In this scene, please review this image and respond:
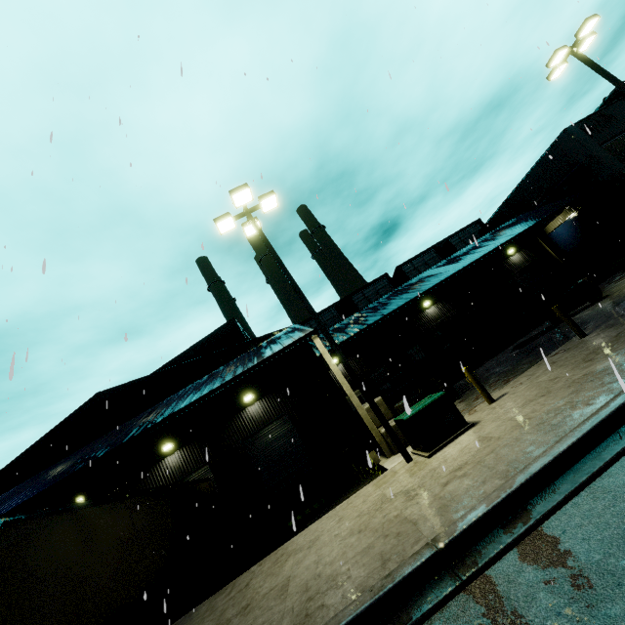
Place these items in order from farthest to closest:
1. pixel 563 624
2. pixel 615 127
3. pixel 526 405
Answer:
pixel 615 127 > pixel 526 405 > pixel 563 624

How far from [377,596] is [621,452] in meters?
3.65

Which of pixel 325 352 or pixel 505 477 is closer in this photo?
pixel 505 477

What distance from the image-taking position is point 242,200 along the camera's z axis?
10734 mm

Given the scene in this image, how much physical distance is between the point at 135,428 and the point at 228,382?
5.14m

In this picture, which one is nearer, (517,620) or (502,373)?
(517,620)

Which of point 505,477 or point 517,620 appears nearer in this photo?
point 517,620

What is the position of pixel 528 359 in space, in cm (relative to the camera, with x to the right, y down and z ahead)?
(846, 185, 1223)

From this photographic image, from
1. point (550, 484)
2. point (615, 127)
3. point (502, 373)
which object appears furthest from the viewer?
point (615, 127)

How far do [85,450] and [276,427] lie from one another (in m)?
9.55

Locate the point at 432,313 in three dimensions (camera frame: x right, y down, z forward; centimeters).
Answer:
(1001, 12, 2614)

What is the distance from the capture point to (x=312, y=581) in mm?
5473

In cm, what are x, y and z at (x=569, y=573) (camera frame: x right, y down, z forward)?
(246, 250, 299)

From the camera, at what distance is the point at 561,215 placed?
26.4 meters

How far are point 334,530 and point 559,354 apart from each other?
8.36 m

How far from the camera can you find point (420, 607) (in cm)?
364

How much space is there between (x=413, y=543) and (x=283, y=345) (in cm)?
957

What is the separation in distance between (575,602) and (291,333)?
45.2 feet

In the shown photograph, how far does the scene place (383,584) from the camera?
4078 mm

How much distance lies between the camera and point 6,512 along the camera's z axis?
1102 cm

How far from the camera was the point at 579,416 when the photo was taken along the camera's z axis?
202 inches

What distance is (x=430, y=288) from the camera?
66.4 ft

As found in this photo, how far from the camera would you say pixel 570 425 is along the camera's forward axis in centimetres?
503
